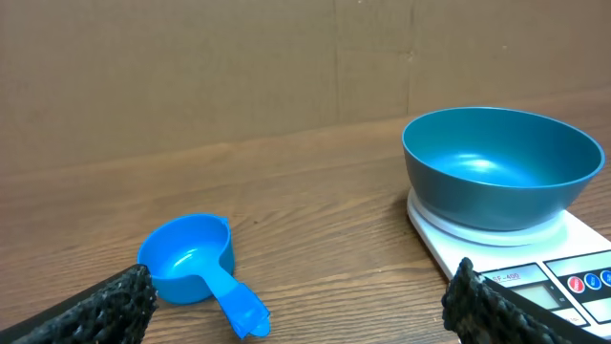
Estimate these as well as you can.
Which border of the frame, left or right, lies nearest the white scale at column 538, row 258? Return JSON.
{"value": "right"}
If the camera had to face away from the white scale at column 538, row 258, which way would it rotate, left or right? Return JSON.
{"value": "left"}
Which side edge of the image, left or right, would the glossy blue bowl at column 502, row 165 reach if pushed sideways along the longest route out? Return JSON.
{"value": "left"}
